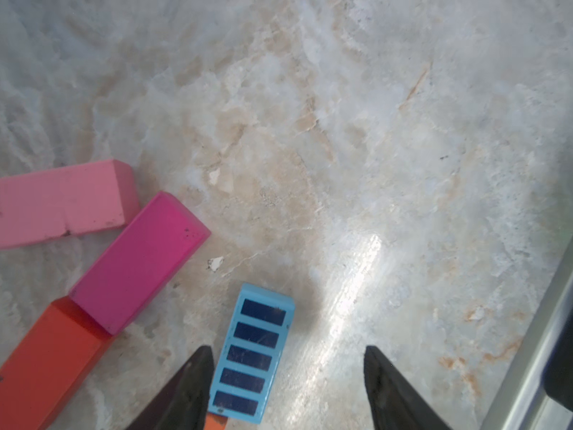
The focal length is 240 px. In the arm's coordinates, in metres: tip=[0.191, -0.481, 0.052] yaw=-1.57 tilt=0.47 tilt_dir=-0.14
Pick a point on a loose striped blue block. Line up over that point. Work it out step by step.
Loose striped blue block: pixel (251, 354)
Going straight down, the gripper lands at: (286, 327)
Error right in the image ≈ -0.017 m
Error up in the image ≈ -0.012 m
Image right, in the arm's axes = (cos(yaw), sin(yaw)) = (cos(-1.57), sin(-1.57)) = (0.001, -1.000)
Image up, in the arm's axes = (-sin(yaw), cos(yaw)) = (1.000, 0.001)
Move = error right × image right + error up × image up = -0.017 × (0.001, -1.000) + (-0.012) × (1.000, 0.001) = (-0.012, 0.017) m
Target = tip + move = (0.191, -0.481) + (-0.012, 0.017) = (0.179, -0.464) m
Length of the move = √((-0.012)² + 0.017²) = 0.021 m
Lined up before moving (within 0.02 m)? 0.021 ≥ 0.02, so no
